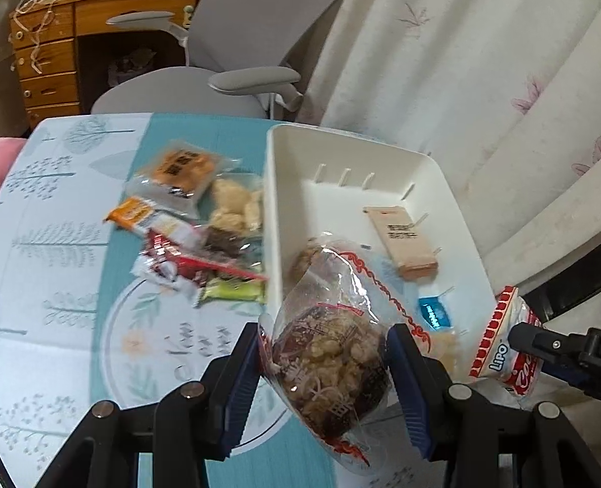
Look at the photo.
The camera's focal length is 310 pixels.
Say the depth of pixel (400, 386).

90 millimeters

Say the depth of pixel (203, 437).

63 millimeters

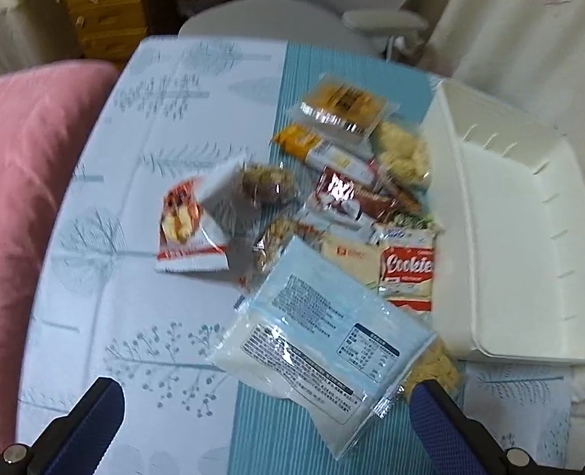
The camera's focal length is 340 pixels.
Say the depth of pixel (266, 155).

386 millimeters

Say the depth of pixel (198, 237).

270 millimeters

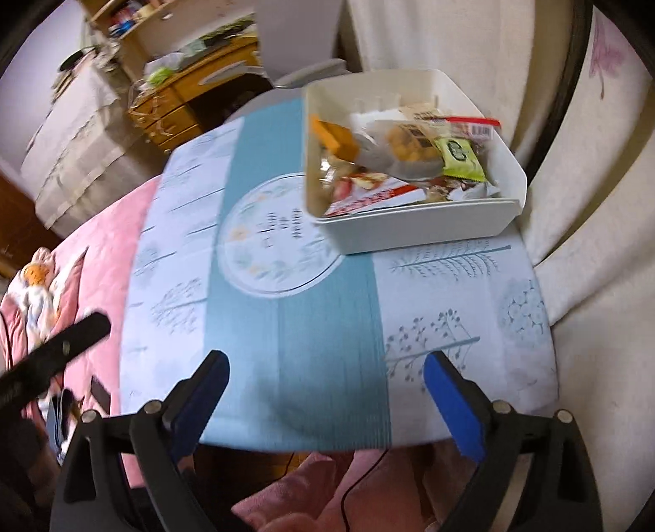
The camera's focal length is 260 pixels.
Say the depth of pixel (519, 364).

215 millimeters

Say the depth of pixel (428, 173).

269 millimeters

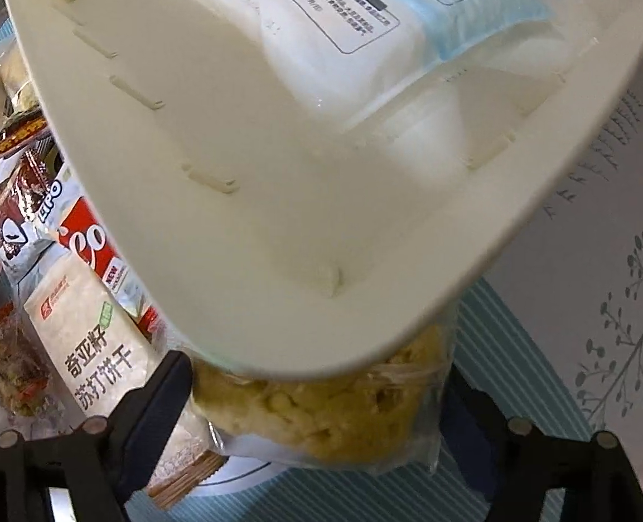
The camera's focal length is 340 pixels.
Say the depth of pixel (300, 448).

93 millimeters

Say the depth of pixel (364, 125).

116 millimeters

